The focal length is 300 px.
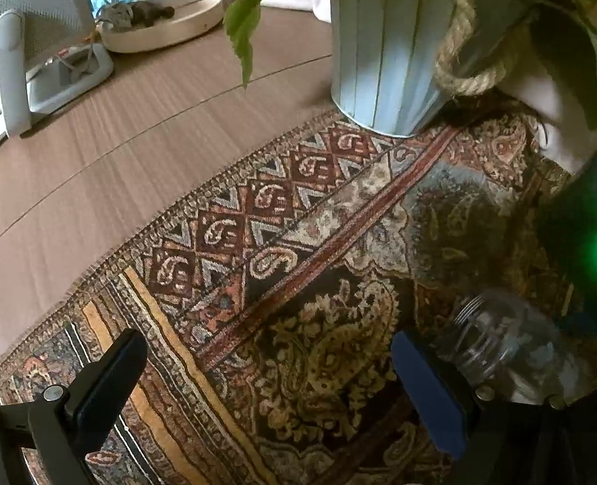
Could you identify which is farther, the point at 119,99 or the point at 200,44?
the point at 200,44

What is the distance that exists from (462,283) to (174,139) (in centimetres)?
24.3

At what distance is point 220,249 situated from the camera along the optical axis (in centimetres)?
17.8

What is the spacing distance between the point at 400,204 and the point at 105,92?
308 mm

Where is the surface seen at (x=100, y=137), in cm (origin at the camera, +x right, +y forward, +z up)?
(-17.3, 21.0, 9.5)

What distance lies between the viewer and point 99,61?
24.8cm

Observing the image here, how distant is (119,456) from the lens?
0.385 feet

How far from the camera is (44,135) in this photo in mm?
208

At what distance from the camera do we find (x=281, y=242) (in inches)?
7.28

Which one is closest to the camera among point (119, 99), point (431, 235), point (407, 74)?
point (407, 74)

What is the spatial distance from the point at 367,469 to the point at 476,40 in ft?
0.841

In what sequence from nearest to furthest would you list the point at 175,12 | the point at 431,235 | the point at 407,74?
the point at 407,74 < the point at 431,235 < the point at 175,12

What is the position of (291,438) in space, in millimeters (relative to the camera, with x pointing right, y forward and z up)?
(-2, 138, -108)

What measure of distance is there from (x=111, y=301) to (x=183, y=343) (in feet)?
0.181

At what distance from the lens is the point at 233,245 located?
7.09 inches

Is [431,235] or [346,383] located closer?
[346,383]

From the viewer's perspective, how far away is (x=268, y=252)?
0.181 m

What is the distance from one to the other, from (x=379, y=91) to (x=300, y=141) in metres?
0.073

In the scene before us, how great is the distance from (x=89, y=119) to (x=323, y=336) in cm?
28.4

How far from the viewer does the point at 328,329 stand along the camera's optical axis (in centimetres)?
16.6

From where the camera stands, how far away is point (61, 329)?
0.142m

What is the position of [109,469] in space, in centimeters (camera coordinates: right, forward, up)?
(-11.0, 11.2, -13.8)

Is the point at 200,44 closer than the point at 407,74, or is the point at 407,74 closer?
the point at 407,74
